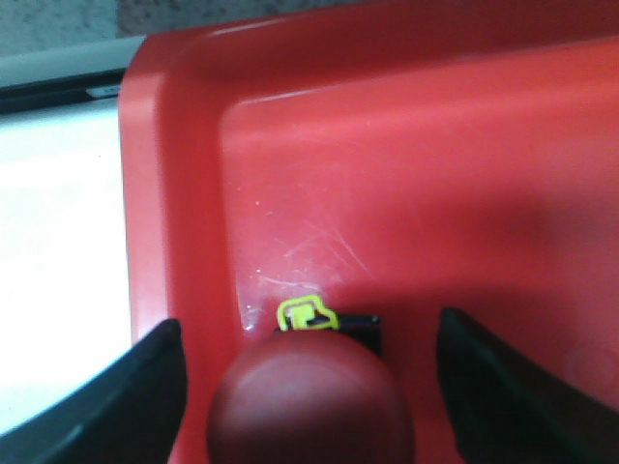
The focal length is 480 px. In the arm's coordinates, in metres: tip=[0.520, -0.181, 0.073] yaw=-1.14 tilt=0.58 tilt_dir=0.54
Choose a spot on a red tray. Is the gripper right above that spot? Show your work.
Red tray: at (398, 159)
Going straight down, the gripper lands at: (318, 351)
Error right in the image ≈ 0.028 m
Error up in the image ≈ 0.063 m
Image right, in the arm's axes = (cos(yaw), sin(yaw)) = (cos(-1.14), sin(-1.14)) = (0.418, -0.909)
Image up, in the arm's axes = (-sin(yaw), cos(yaw)) = (0.909, 0.418)
Move = error right × image right + error up × image up = 0.028 × (0.418, -0.909) + 0.063 × (0.909, 0.418) = (0.069, 0.001) m
New position = tip + move = (0.520, -0.181) + (0.069, 0.001) = (0.589, -0.180) m
Length of the move = √(0.069² + 0.001²) = 0.069 m
Lined up (within 0.02 m)? 0.069 ≥ 0.02, so no
